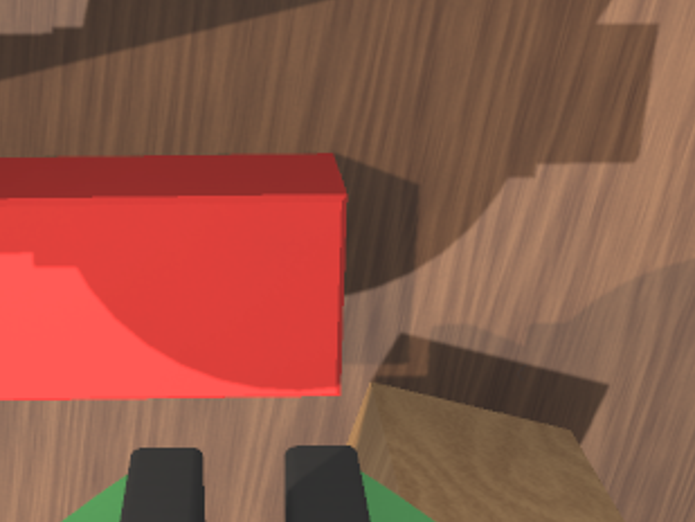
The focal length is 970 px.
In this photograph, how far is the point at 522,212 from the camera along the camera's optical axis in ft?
0.580

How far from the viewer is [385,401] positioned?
0.182 metres

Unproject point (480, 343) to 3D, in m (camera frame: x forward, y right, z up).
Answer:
(0.186, 0.025, -0.015)

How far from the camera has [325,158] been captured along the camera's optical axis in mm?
164

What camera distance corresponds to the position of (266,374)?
15.7 centimetres

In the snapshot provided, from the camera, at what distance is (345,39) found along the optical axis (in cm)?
16.1

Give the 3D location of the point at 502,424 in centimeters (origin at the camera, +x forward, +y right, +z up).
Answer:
(18.9, 2.9, -3.1)

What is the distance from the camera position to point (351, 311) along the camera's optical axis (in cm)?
18.1

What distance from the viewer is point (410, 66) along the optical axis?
164mm

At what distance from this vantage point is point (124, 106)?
0.161 meters

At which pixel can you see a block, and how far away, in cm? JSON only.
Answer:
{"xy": [25, 277], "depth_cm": 14.6}
